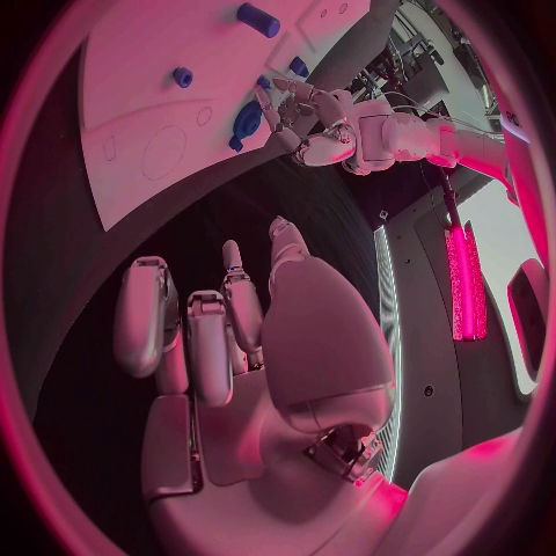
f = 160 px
> quick q: the surface at (x=248, y=141) farther from cam than the surface at (x=190, y=115)?
Options: Yes | No
Yes
> quick q: the surface at (x=187, y=152) farther from cam than the surface at (x=242, y=133)?
Options: Yes | No
No
> quick q: the surface at (x=169, y=177) farther from cam than the surface at (x=256, y=147)?
Options: No | Yes
No
> If I'm looking through this camera, how far away is the surface at (x=177, y=153)?
Options: 222 millimeters | 156 millimeters
156 millimeters
